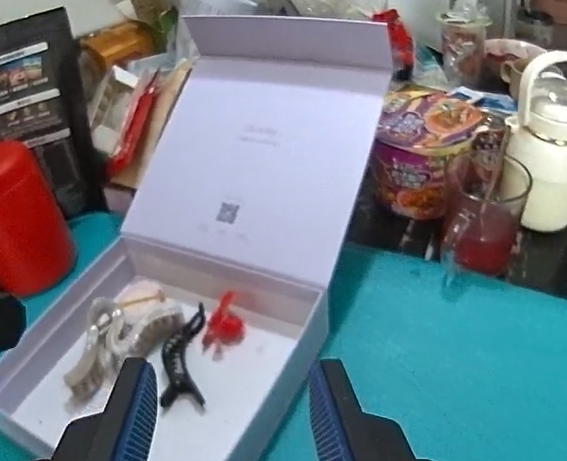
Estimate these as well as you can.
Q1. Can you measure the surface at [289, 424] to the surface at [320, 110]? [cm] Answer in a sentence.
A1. My estimate is 28.4 centimetres.

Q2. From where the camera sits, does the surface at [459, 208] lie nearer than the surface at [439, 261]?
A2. Yes.

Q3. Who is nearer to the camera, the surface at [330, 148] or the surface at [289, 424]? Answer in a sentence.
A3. The surface at [289, 424] is nearer the lens.

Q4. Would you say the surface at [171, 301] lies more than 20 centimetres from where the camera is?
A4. Yes.

